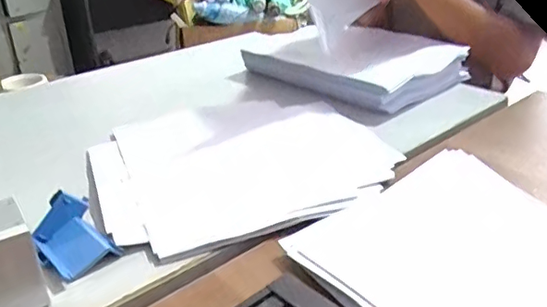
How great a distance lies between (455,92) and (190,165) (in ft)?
1.526

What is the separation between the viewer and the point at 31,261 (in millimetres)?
405

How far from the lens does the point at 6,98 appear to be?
0.905 meters

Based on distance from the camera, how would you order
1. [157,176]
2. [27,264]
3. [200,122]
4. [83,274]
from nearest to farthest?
[27,264], [83,274], [157,176], [200,122]

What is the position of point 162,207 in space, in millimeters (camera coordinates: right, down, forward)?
(-136, 66, 644)

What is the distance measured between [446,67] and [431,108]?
0.073 meters

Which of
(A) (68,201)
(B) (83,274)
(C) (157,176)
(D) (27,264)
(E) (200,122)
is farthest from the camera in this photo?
(E) (200,122)

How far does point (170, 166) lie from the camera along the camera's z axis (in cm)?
65.2

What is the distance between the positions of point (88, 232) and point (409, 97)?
491 mm

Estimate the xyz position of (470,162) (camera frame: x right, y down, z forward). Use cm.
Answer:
(20.2, 0.9, 54.0)

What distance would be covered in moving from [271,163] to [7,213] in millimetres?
344

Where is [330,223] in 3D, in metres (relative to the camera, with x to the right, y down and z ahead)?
(0.057, 0.070, 0.530)

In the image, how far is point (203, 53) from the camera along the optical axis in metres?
1.064

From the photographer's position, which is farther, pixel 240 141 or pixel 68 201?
pixel 240 141

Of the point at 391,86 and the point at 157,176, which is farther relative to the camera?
the point at 391,86

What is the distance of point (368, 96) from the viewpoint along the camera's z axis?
75.8 cm

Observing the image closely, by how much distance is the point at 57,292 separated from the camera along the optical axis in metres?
0.438

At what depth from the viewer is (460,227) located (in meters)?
0.534

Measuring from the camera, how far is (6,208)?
0.430 metres

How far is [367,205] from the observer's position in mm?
540

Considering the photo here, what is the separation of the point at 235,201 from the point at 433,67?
0.380 metres
